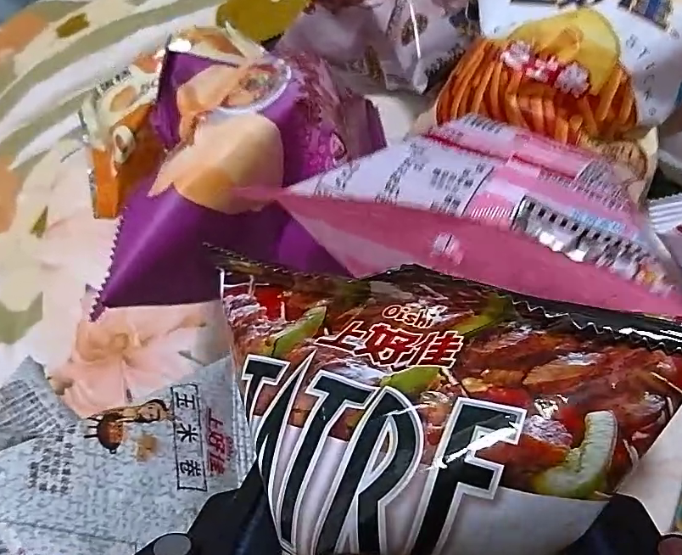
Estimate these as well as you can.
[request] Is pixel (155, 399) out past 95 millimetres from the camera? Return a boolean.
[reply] True
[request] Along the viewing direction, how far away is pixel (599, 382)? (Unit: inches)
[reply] 3.0 inches or so.
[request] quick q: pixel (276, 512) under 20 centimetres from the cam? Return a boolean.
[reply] True
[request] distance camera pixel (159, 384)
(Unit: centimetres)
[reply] That's 21.6 centimetres.
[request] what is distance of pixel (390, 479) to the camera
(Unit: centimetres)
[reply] It's about 7.7 centimetres away.
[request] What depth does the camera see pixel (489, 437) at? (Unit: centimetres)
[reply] Estimated at 7.6 centimetres.
